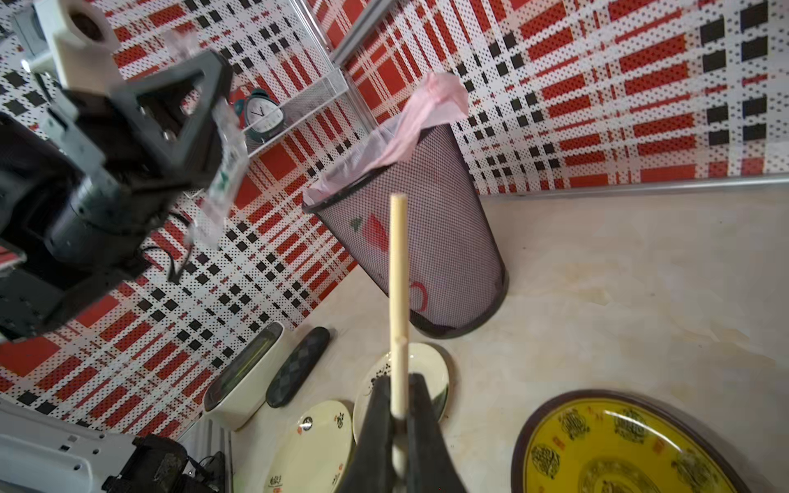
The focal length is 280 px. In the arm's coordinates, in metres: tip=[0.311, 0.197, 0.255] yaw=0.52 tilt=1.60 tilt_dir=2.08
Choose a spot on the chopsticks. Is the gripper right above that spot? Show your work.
Chopsticks: at (398, 276)
Going straight down, the gripper lands: below the picture
Error right in the picture ≈ 0.021 m
Error up in the picture ≈ 0.004 m
Picture right, in the arm's axes = (cos(yaw), sin(yaw)) = (cos(0.52), sin(0.52)) = (0.868, 0.497)
Picture up, in the arm's axes = (-sin(yaw), cos(yaw)) = (-0.497, 0.868)
Move = error right * picture right + error up * picture up = 0.021 * (0.868, 0.497) + 0.004 * (-0.497, 0.868) = (0.016, 0.014) m
Target = tip + move = (0.311, 0.197) + (0.016, 0.014) = (0.327, 0.211) m
Length of the move = sqrt(0.016^2 + 0.014^2) = 0.021 m
Lined up (within 0.02 m)? 0.021 >= 0.02, so no
